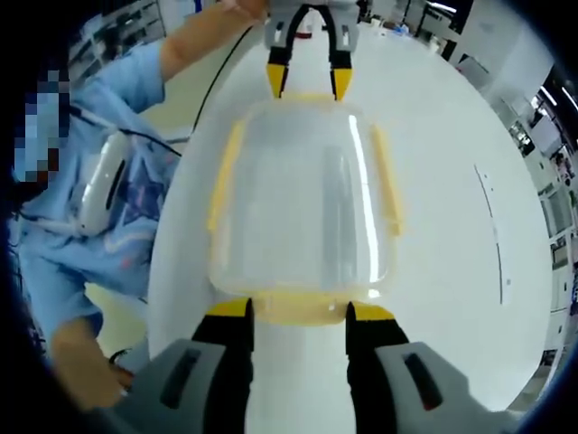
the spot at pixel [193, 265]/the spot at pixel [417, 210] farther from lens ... spot at pixel [417, 210]
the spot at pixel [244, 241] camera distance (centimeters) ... 19.3
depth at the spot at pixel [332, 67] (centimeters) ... 15.0
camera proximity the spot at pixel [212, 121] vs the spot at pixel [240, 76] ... spot at pixel [212, 121]
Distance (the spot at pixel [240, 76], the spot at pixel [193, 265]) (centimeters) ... 40.2
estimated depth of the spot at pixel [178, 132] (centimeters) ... 46.0
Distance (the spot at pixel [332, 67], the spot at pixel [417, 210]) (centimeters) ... 20.2
